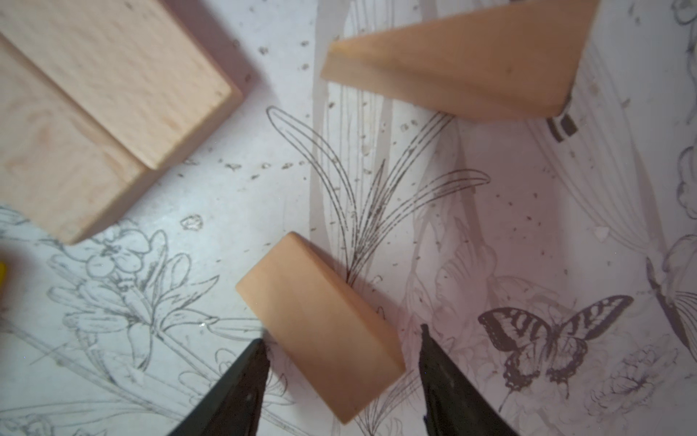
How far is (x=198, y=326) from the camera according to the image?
9.2 cm

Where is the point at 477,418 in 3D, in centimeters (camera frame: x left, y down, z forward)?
(-3.3, 4.7, 6.0)

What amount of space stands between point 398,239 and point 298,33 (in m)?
0.07

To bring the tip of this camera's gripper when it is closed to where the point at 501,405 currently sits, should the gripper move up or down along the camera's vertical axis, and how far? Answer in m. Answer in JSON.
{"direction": "down", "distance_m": 0.049}

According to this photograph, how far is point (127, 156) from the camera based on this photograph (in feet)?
0.20

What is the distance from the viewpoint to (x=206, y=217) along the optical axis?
0.08 m

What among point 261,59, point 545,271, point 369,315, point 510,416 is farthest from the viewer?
point 510,416

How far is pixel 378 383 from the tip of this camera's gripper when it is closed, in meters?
0.02

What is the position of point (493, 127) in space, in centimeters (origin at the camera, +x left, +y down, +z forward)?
(-5.6, -3.0, 9.1)

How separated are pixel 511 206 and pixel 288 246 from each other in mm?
92

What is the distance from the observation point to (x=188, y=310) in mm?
90

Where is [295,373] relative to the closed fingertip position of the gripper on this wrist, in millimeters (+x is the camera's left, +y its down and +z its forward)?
(21, 14, 11)

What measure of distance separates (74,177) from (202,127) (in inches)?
1.26

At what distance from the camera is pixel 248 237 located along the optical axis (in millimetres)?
86

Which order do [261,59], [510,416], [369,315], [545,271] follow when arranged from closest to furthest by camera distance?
1. [261,59]
2. [369,315]
3. [545,271]
4. [510,416]

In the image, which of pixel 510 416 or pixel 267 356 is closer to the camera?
pixel 267 356

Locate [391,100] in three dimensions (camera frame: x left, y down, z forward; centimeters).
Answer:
(-1.6, -3.5, 8.2)

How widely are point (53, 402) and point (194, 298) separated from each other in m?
0.06

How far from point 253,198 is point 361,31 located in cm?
6.0

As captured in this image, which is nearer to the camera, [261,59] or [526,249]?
[261,59]

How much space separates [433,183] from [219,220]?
78 mm

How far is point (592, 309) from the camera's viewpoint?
12.8 centimetres

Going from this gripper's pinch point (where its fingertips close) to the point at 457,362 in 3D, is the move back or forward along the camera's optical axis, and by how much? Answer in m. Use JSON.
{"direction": "forward", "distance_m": 0.026}

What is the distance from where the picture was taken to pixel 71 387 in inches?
3.53

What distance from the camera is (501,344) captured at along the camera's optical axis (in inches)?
4.85

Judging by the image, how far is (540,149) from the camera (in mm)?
97
